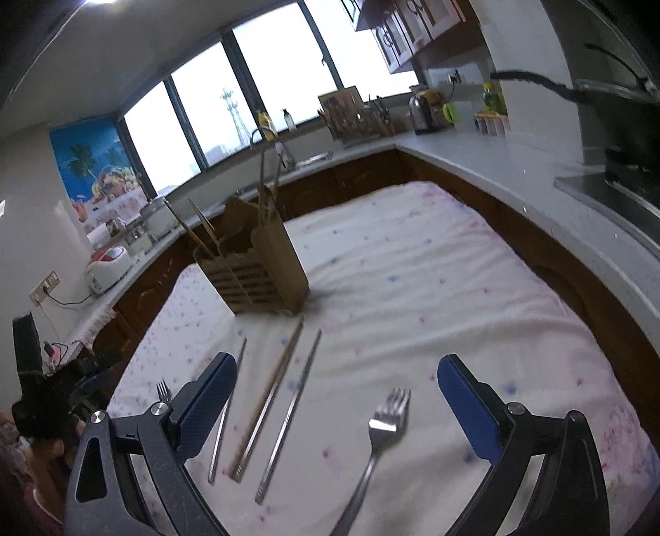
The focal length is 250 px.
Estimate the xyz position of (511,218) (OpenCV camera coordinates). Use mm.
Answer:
(306, -109, 347)

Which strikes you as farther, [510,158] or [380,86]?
[380,86]

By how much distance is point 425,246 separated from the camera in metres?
0.368

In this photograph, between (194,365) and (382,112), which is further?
(382,112)

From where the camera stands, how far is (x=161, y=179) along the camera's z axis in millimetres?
1725

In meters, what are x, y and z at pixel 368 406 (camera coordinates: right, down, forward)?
(0.031, 0.112, 0.206)

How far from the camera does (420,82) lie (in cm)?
135.0

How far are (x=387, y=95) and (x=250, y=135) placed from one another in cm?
103.7

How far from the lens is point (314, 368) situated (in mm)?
263

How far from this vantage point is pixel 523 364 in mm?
169

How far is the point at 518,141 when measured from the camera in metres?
0.534

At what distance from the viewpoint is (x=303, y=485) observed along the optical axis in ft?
0.518

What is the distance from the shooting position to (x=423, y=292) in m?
0.295

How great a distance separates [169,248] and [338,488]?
1533mm

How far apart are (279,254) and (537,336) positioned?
322mm

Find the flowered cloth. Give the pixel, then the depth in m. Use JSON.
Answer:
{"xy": [412, 268], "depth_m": 0.339}

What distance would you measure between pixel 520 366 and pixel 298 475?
0.215 metres

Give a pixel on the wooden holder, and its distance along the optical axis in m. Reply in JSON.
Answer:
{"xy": [264, 268], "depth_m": 0.312}

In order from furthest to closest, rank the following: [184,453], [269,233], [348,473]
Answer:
[269,233]
[348,473]
[184,453]

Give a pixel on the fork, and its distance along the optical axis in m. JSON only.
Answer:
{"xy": [381, 437], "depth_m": 0.173}
